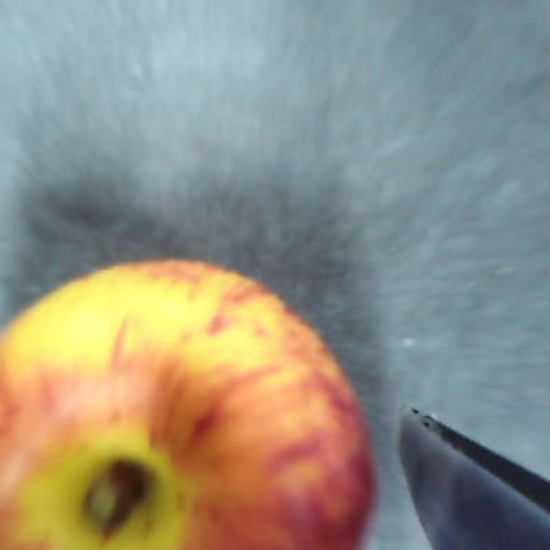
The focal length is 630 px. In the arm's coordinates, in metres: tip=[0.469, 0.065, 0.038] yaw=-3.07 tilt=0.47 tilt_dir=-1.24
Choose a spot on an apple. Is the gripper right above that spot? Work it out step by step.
Apple: at (154, 448)
Going straight down, the gripper lands at: (196, 421)
Gap right in the picture ~ 0.000 m
Gap up in the picture ~ 0.001 m
Picture right, in the arm's axes = (cos(yaw), sin(yaw)) = (cos(-3.07), sin(-3.07)) = (-0.997, -0.072)
Picture up, in the arm's axes = (-sin(yaw), cos(yaw)) = (0.072, -0.997)
Move = gap right * picture right + gap up * picture up = 0.000 * (-0.997, -0.072) + 0.001 * (0.072, -0.997) = (0.000, -0.001) m
New position = tip + move = (0.469, 0.065) + (0.000, -0.001) = (0.469, 0.064) m
Length of the move = sqrt(0.000**2 + (-0.001)**2) = 0.001 m
Lined up (within 0.02 m)? 0.001 < 0.02, so yes
